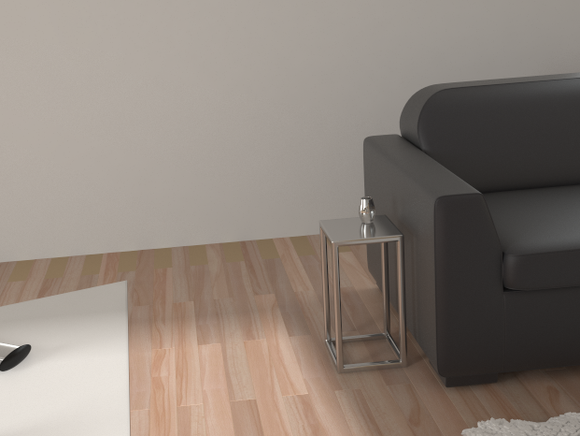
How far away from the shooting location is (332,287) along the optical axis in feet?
11.8

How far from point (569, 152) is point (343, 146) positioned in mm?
1227

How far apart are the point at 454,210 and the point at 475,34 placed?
70.7 inches

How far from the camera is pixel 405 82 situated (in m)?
4.08

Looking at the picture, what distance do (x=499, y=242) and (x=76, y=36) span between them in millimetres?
2215

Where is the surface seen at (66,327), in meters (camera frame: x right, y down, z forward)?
(-0.45, 0.22, 1.64)

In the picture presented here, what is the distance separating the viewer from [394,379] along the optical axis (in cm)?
283

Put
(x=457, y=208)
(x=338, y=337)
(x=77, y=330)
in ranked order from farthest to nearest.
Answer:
(x=338, y=337), (x=457, y=208), (x=77, y=330)

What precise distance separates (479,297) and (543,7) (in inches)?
79.7

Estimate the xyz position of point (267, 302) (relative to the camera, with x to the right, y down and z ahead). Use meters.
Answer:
(-0.10, 0.34, 3.46)

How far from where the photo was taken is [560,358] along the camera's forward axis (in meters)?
2.76

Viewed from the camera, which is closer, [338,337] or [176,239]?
[338,337]

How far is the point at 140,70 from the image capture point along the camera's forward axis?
3863 millimetres

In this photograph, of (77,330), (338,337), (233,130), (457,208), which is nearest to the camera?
(77,330)

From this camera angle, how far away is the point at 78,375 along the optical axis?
57.3 inches

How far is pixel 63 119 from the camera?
12.7 ft

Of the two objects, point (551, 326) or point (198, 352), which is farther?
point (198, 352)

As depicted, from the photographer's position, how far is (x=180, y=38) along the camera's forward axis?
3.85m

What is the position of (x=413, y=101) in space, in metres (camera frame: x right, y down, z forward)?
(0.49, -0.47, 3.31)

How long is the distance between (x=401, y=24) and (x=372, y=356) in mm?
1757

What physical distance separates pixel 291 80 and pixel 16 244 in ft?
5.21

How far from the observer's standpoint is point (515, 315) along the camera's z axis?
268 cm

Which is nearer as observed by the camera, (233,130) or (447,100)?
(447,100)
